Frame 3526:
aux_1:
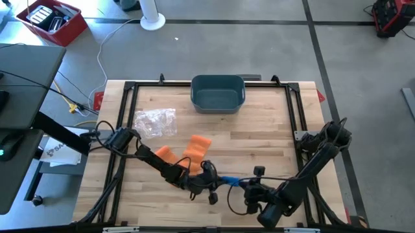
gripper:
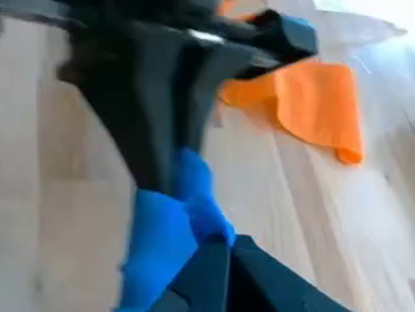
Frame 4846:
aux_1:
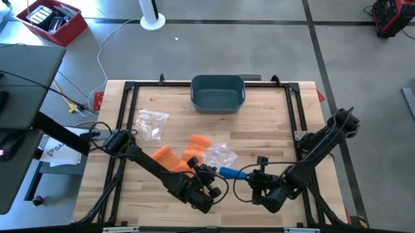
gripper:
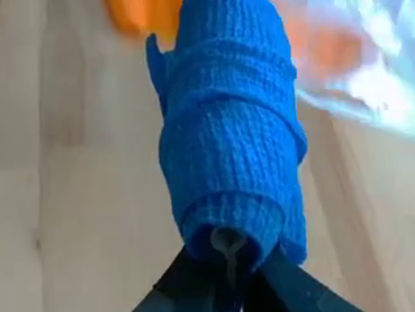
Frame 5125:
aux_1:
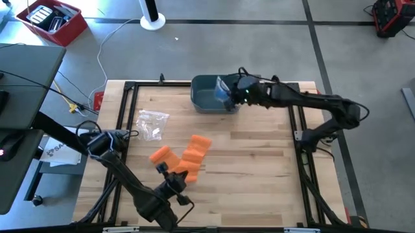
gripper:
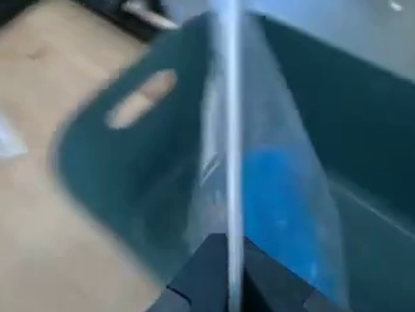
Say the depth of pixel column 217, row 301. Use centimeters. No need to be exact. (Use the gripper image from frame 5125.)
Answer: 7
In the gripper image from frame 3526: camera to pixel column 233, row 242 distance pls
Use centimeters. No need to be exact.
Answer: 10
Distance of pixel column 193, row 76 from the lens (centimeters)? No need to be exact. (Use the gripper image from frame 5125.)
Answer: 34
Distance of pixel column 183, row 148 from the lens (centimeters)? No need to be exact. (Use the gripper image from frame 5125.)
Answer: 38
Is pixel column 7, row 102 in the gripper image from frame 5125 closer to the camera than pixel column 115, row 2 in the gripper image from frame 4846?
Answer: Nope
